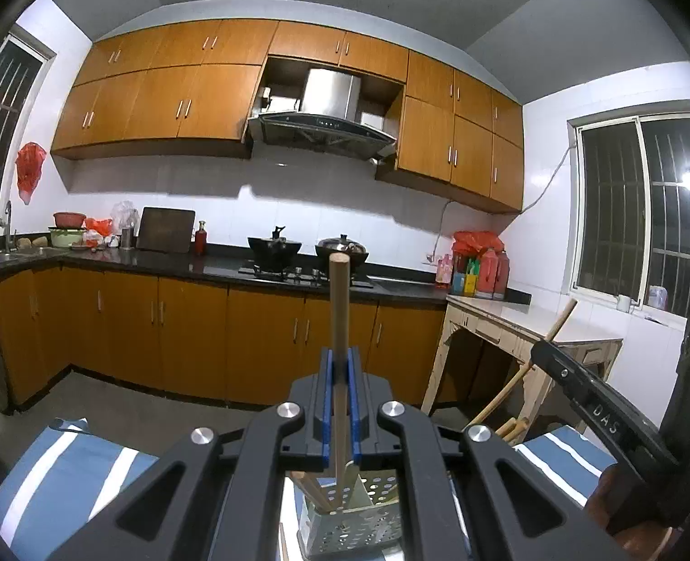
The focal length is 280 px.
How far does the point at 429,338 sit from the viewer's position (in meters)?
1.546

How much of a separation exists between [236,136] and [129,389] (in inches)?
63.56

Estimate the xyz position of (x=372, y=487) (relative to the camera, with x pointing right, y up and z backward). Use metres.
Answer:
(0.034, -0.240, -0.259)

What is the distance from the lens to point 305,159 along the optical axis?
178.9 centimetres

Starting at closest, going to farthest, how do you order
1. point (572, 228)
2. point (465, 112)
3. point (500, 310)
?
1. point (500, 310)
2. point (572, 228)
3. point (465, 112)

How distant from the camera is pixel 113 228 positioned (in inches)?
57.56

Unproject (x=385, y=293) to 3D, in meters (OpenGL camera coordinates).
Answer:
(0.213, -0.068, -1.460)

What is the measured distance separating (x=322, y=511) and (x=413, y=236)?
2005 millimetres

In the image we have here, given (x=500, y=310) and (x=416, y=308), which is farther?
(x=416, y=308)

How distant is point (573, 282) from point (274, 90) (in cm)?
246.6

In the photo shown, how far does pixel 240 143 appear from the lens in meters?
1.390

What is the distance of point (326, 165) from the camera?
5.997 ft

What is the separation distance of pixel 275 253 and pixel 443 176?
114.5 centimetres

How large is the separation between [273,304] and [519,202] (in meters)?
1.926

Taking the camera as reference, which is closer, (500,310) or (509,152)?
(500,310)

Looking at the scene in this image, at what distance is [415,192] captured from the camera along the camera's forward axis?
6.562 ft

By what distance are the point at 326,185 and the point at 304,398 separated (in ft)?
6.236

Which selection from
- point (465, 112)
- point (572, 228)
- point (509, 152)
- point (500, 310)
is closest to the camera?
point (500, 310)

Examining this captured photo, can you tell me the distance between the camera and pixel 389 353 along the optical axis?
4.952 ft

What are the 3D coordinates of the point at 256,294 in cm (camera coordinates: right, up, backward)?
(-42.5, -6.8, -130.2)

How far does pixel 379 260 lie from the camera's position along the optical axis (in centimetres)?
200.8

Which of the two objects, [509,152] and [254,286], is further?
[509,152]

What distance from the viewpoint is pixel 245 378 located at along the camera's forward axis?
4.455 ft
